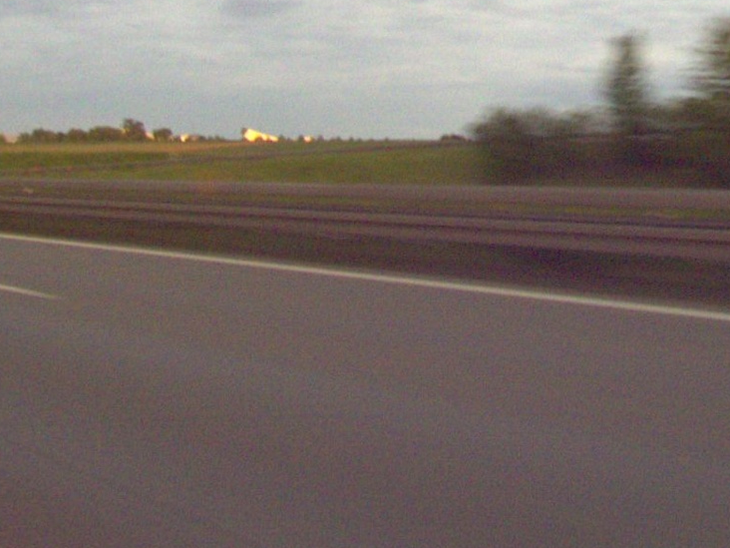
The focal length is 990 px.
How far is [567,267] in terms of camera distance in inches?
512

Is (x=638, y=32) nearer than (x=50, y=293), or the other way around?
(x=50, y=293)

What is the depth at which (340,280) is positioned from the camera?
527 inches

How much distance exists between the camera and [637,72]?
1835 inches

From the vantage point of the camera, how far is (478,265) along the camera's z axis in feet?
47.9

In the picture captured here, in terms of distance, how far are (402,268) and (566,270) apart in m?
2.57

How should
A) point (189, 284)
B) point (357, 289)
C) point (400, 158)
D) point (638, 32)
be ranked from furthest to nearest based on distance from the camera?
point (400, 158)
point (638, 32)
point (189, 284)
point (357, 289)

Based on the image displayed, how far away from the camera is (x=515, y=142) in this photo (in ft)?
165

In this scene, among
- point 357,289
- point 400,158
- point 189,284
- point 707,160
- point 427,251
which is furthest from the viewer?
point 400,158

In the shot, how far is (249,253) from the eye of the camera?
60.3 ft

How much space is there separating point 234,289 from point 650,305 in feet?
16.6

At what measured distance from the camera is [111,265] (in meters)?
16.3

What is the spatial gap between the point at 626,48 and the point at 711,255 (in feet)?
130

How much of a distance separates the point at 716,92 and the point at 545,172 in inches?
456

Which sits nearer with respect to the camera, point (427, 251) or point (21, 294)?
point (21, 294)

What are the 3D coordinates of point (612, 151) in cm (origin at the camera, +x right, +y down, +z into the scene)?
(1193, -565, 4662)

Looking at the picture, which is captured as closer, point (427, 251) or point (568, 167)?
point (427, 251)

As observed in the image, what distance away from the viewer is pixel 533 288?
39.2 ft

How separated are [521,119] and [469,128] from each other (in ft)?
11.0

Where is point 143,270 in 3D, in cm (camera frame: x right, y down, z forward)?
(-319, -9, 1541)

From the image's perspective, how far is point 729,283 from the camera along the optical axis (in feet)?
36.5

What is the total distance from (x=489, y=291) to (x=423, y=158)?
1918 inches

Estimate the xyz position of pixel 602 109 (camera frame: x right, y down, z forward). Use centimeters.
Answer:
(1176, -783, 4774)
